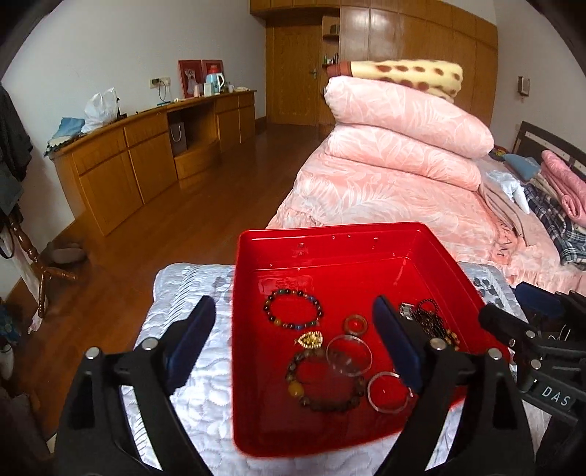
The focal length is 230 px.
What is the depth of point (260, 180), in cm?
164.5
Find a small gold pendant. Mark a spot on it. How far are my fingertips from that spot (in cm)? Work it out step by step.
Where the fingertips would meet: pixel (294, 299), depth ~ 13.1 cm
Small gold pendant: pixel (310, 339), depth ~ 21.6 cm
Forward = object depth - fingertip depth = 21.6 - 13.1 = 8.5 cm
Right of the fingertips ~ 1.6 cm
Down from the fingertips ~ 6.7 cm
Total distance = sqrt(forward**2 + right**2 + down**2) = sqrt(8.5**2 + 1.6**2 + 6.7**2) = 10.9 cm
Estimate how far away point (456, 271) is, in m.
0.214
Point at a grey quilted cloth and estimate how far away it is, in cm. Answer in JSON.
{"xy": [210, 379], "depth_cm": 17.9}
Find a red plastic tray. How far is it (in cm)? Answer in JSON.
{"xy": [330, 252], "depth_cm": 29.0}
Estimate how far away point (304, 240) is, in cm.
27.3
